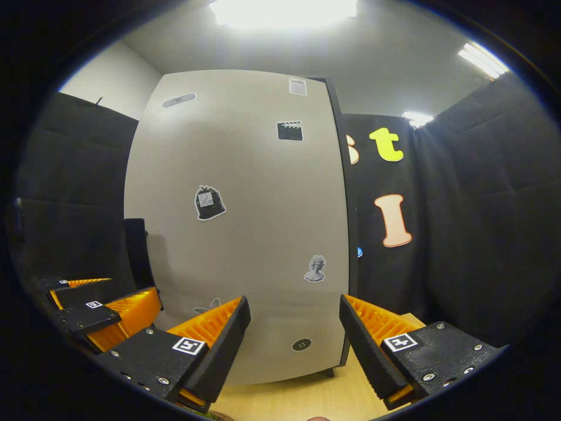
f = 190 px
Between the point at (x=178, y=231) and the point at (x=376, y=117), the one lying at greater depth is the point at (x=376, y=117).
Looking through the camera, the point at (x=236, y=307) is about 11.9 cm away.
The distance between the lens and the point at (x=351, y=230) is 28.3 cm.
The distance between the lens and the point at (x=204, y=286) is 19.5 cm.
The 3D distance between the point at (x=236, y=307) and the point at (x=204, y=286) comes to 9.9 cm.
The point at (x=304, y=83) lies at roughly 28.8 cm from the camera.
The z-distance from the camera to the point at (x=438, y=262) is 63.8 cm.
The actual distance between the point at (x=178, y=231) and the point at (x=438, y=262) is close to 103.0 cm.
